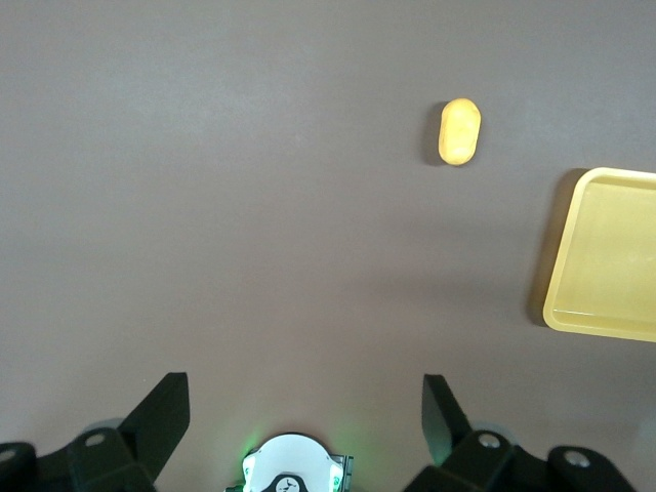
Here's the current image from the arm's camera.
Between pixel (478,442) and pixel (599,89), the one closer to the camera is pixel (478,442).
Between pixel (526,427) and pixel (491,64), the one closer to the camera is pixel (491,64).
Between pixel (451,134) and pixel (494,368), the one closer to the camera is pixel (451,134).
